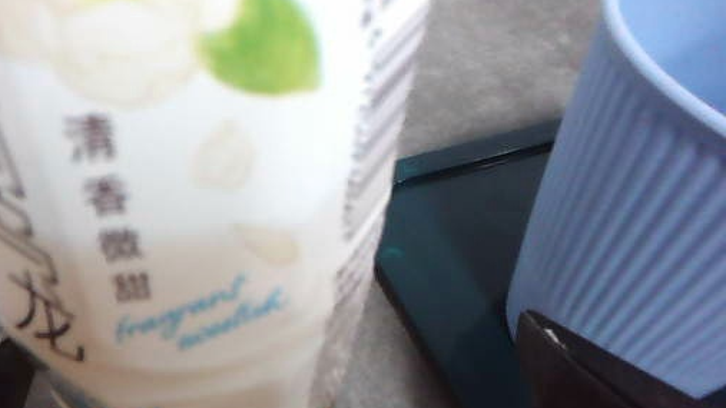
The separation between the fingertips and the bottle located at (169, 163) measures 0.071 m.
